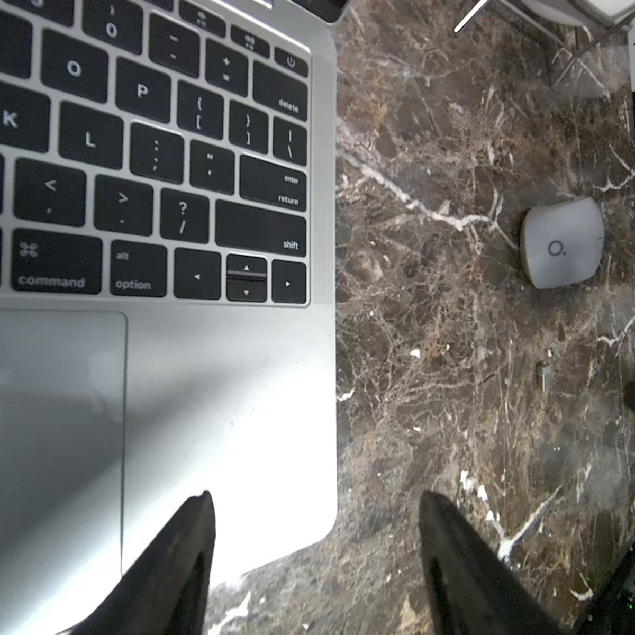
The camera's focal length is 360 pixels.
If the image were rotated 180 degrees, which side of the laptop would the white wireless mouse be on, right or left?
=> left
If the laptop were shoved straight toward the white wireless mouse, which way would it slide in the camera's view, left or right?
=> right
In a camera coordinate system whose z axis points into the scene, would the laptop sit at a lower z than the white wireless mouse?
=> yes
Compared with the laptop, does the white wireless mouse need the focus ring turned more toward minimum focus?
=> no
